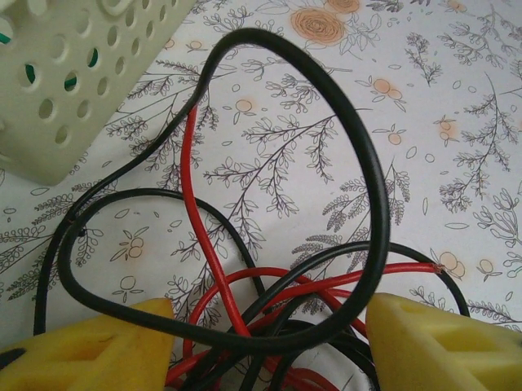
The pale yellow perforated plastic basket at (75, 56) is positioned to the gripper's left.
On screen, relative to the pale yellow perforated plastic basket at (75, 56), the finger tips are lower.
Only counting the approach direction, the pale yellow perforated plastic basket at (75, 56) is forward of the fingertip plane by 5.5 centimeters.
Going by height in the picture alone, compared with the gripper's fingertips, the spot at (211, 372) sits lower.
